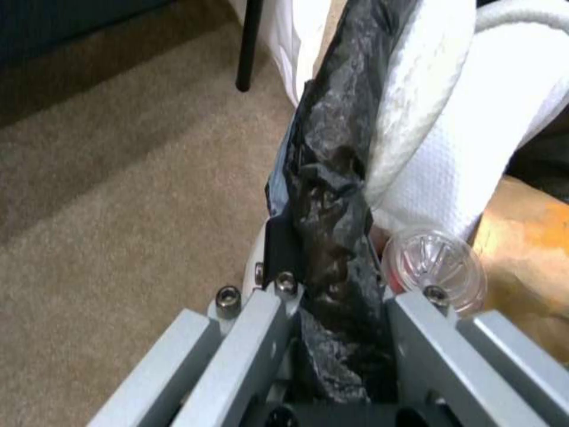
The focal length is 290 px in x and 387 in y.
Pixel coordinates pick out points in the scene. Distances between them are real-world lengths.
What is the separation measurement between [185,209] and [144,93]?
0.563ft

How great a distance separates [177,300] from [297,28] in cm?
33.9

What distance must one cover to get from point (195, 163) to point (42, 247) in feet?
0.683

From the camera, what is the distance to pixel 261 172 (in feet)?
1.583

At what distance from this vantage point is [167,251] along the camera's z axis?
1.294ft

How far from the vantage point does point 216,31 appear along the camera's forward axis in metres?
0.569

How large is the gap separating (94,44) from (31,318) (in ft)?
1.105

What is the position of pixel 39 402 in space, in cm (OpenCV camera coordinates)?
(-25.6, 15.1, 30.3)

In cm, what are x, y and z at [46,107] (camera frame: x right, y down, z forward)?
(-34.3, -11.3, 41.7)

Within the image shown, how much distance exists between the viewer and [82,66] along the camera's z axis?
0.457 meters

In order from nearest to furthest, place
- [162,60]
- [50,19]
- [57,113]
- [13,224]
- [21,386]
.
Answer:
[50,19] → [21,386] → [13,224] → [57,113] → [162,60]

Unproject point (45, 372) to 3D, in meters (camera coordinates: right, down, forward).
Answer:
(-0.258, 0.132, 0.312)

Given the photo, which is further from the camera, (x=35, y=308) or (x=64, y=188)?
(x=64, y=188)

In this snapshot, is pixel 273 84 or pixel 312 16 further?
pixel 273 84

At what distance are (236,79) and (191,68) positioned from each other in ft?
0.264

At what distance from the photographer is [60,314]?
0.335 m

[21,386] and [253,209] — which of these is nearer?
[21,386]

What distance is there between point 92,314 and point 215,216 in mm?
178

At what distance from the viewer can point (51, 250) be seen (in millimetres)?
355

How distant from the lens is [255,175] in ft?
1.566

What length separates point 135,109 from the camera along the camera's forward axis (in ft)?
1.498

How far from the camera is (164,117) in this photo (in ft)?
1.532

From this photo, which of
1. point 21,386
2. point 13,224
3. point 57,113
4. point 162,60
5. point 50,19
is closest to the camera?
point 50,19
